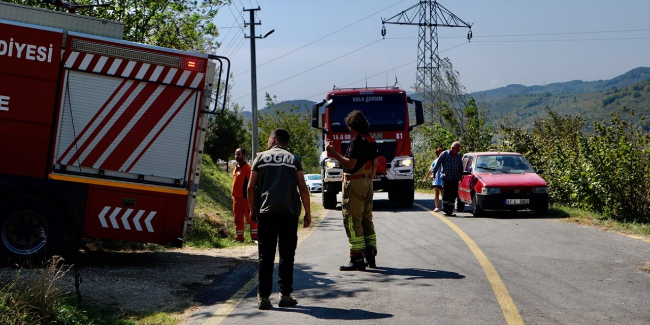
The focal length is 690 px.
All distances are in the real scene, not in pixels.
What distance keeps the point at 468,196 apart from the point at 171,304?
11732mm

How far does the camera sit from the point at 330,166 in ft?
65.9

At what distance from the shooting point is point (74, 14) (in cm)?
889

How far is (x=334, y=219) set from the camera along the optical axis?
17.6 meters

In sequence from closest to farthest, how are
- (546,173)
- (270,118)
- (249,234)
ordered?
(249,234)
(546,173)
(270,118)

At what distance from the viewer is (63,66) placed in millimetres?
8656

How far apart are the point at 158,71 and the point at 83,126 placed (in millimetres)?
1183

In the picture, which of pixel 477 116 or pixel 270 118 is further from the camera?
pixel 270 118

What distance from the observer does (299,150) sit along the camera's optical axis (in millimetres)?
65750

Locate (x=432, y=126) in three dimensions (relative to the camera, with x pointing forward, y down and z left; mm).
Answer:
(41562, -2198, -6502)

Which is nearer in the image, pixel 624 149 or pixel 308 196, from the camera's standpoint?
pixel 308 196

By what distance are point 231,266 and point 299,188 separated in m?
3.16

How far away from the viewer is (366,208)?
8609 mm

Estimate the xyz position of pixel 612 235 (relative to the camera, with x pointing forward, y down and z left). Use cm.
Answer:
(1211, 129, -506)

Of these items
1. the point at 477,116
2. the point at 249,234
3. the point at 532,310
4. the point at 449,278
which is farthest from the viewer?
the point at 477,116

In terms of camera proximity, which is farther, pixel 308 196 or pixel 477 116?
pixel 477 116

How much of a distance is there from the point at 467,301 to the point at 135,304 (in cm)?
328

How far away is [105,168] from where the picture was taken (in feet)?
29.0

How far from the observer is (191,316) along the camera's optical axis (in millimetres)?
6488

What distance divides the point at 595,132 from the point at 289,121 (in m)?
51.0

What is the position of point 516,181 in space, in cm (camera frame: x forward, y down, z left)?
(1627, 45, -454)

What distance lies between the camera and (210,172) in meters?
29.2

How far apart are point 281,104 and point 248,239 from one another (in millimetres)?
55804
